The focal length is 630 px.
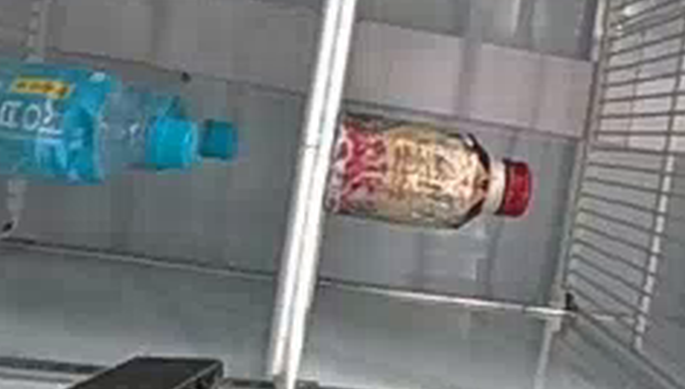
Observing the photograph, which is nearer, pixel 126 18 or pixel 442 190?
pixel 442 190

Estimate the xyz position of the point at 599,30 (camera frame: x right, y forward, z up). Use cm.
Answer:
(28.5, 65.9, 18.3)

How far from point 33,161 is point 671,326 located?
0.607 metres

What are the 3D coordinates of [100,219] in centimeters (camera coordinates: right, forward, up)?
(-24.2, 69.3, -2.4)

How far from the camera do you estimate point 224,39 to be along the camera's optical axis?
65.5 cm

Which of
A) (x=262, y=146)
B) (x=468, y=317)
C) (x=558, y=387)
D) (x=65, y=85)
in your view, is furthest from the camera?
(x=262, y=146)

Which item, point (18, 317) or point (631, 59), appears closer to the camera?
point (18, 317)

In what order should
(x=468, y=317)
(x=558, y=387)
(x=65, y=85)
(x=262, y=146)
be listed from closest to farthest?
(x=65, y=85) → (x=558, y=387) → (x=468, y=317) → (x=262, y=146)

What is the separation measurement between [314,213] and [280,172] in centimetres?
36.2

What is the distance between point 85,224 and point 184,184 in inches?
4.03

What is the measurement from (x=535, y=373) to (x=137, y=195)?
17.42 inches

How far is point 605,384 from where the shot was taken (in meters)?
0.453

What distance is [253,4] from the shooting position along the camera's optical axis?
2.134 feet

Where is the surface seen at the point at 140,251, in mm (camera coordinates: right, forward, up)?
(-202, 692, -57)

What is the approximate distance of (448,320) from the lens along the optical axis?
59.3 centimetres

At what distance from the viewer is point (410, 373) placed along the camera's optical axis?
0.439 meters

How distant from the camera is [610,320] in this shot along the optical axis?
0.619 m

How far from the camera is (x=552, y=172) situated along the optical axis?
0.684 m

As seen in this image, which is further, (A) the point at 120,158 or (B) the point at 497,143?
(B) the point at 497,143

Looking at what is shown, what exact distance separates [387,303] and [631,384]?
251 mm

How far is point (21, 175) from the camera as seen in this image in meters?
0.376

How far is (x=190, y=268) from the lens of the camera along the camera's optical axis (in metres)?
0.656

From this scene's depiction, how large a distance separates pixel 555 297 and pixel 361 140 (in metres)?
0.402
